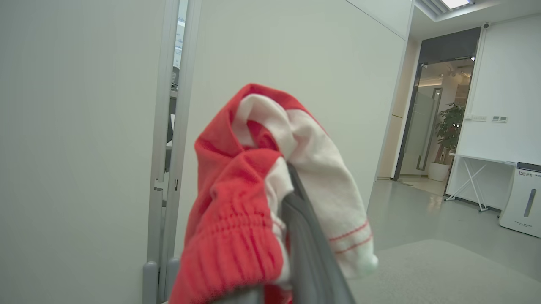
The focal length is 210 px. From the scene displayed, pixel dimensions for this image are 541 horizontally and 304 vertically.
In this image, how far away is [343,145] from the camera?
0.934 metres

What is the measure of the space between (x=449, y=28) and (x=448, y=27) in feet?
0.189

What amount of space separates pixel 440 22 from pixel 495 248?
3.104 m

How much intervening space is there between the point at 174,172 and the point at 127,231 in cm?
21.5

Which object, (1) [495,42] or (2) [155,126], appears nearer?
(2) [155,126]

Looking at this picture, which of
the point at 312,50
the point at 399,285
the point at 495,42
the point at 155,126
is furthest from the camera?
the point at 495,42

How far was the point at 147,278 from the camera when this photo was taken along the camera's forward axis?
63.4cm

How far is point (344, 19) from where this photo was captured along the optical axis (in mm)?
804

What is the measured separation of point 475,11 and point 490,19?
0.290m

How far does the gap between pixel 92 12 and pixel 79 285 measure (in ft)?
2.384

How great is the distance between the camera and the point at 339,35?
80.8 cm

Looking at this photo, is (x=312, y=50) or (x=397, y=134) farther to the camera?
(x=397, y=134)

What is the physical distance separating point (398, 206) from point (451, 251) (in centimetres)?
207.3

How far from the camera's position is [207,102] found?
0.631 metres

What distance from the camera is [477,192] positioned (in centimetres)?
279.4

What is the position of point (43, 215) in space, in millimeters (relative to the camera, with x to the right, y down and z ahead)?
(-572, 160, 490)

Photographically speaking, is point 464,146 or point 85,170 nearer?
point 85,170

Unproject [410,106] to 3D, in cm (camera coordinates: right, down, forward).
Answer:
(252.2, -82.7, 368.3)

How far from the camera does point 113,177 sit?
55.4cm

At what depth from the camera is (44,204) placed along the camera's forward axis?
0.488m

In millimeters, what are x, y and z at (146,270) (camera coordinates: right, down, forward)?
(-387, 370, 629)

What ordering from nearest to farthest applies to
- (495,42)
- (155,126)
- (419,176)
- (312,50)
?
(155,126)
(312,50)
(495,42)
(419,176)

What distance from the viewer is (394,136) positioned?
370.4 centimetres
